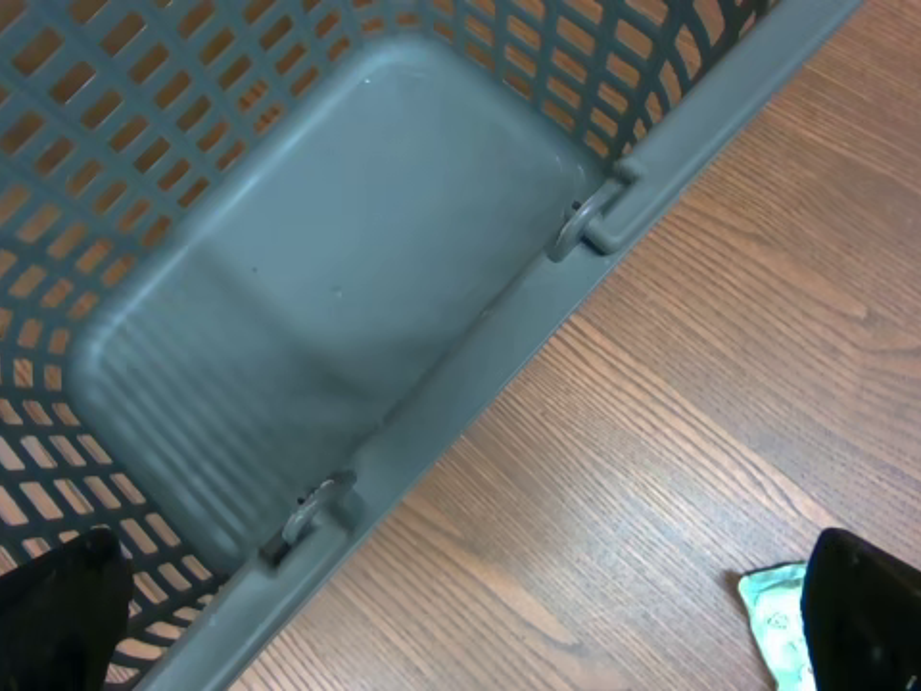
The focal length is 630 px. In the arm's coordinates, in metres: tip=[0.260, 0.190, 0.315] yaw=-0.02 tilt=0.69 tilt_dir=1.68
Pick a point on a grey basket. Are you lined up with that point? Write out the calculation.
Grey basket: at (223, 229)
Spot straight below the gripper: (487, 512)
Offset right in the picture: about -0.189 m
Offset up in the picture: about 0.195 m
Picture right, in the arm's axes = (cos(yaw), sin(yaw)) = (cos(-0.02), sin(-0.02)) = (1.000, -0.020)
Picture up, in the arm's axes = (-sin(yaw), cos(yaw)) = (0.020, 1.000)
Move = offset right * picture right + offset up * picture up = -0.189 * (1.000, -0.020) + 0.195 * (0.020, 1.000) = (-0.185, 0.199) m
New position = tip + move = (0.260, 0.190) + (-0.185, 0.199) = (0.075, 0.389) m
Distance to move = sqrt((-0.185)^2 + 0.199^2) = 0.272 m
Lined up (within 0.02 m)? 0.272 >= 0.02, so no
